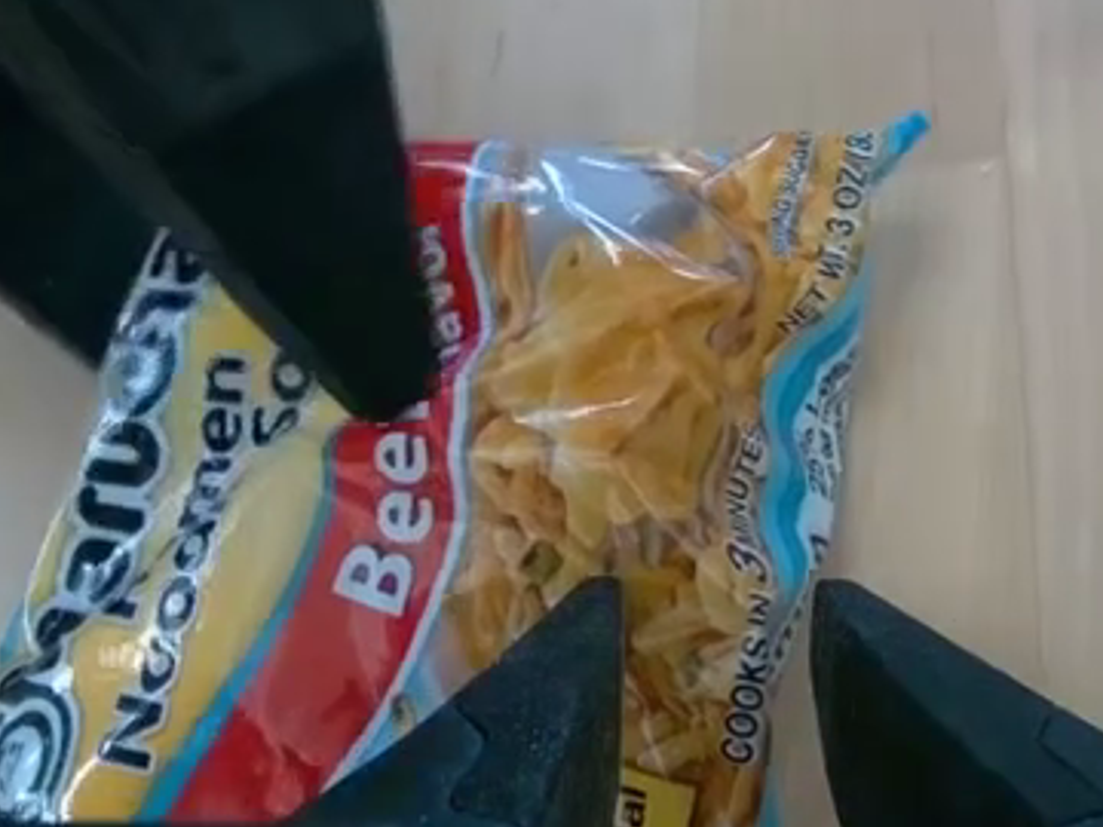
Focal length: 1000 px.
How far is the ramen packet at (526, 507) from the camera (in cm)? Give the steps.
True size ≈ 8.7 cm
Endpoints: (95, 428), (818, 561)
Size in the image = sqrt((818 - 95)^2 + (561 - 428)^2) = 735 px
Depth = focal length * true size / size in the image = 1000 * 8.7 / 735 = 11.8 cm
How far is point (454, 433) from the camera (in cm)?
10.8
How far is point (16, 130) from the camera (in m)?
0.149
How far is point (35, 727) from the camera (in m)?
0.111
